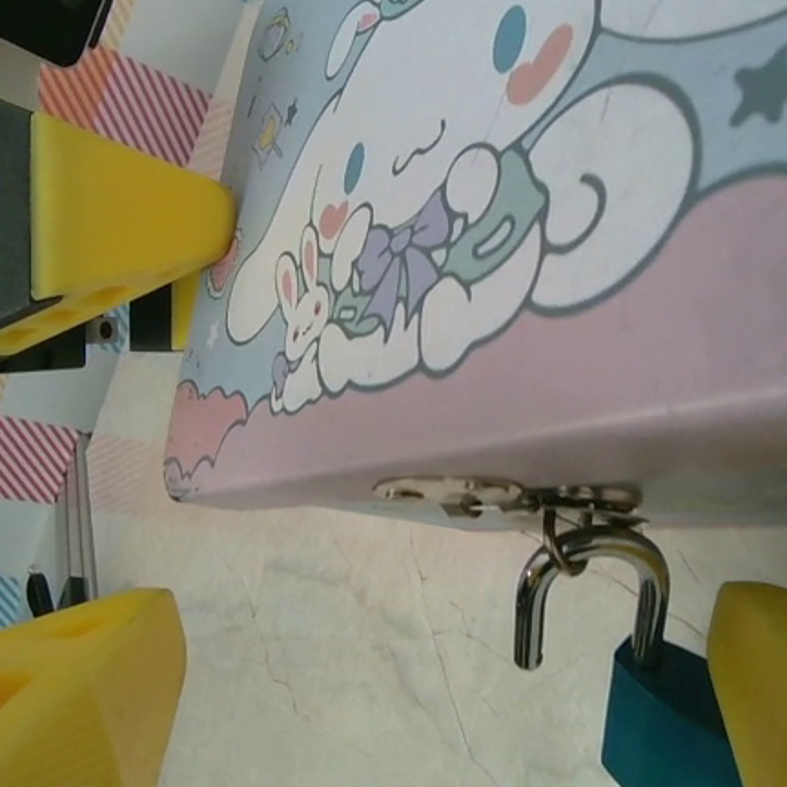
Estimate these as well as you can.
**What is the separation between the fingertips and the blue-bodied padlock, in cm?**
Measured from the fingertips, the blue-bodied padlock is 3.6cm away.

